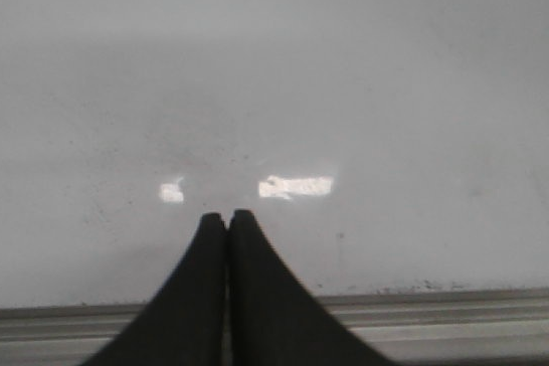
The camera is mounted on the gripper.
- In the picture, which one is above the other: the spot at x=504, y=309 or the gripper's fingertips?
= the gripper's fingertips
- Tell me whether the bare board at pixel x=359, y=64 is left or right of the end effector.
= right
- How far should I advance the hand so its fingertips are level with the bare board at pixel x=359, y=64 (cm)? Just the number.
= 4.5
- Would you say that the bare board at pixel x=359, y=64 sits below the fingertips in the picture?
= no
